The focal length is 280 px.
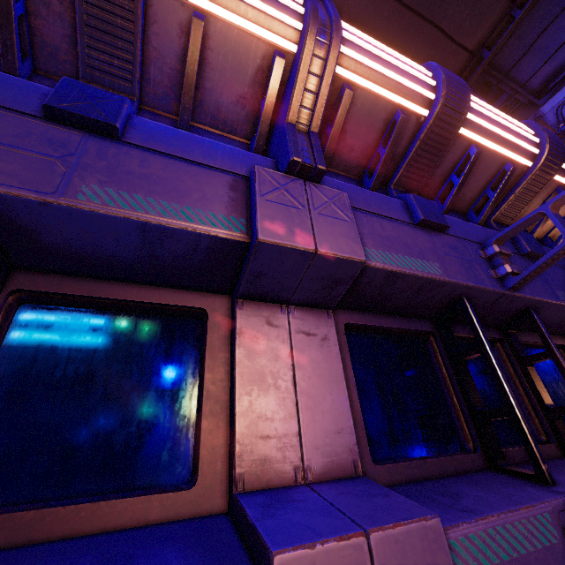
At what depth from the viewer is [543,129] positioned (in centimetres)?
363

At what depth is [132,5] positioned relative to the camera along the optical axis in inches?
79.2

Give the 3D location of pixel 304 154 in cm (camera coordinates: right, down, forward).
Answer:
(18, -105, 233)

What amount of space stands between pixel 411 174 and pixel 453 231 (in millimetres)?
822

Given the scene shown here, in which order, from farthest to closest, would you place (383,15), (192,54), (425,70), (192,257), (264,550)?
(383,15), (425,70), (192,54), (192,257), (264,550)

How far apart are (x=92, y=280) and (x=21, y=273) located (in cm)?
38

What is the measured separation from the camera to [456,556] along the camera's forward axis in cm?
143

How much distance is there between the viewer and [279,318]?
87.8 inches

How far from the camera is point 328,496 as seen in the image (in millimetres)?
1534

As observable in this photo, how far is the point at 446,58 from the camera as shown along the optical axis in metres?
5.92

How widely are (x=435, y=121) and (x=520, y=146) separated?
1.45 metres

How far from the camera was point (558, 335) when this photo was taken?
13.3 feet

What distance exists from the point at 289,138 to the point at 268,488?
8.11 ft

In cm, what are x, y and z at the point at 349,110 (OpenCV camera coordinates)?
(67, -172, 283)

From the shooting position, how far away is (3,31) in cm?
188

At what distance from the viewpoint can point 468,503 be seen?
1772 mm

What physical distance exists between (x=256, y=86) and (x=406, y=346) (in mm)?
2951

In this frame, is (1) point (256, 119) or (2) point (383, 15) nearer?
(1) point (256, 119)

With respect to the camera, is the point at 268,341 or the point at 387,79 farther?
the point at 387,79

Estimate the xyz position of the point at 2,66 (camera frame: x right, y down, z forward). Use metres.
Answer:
(-1.94, -1.50, 1.96)

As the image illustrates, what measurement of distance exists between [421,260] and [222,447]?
7.50 feet

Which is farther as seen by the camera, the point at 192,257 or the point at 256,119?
the point at 256,119

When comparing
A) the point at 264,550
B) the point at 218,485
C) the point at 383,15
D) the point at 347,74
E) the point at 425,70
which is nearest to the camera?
the point at 264,550
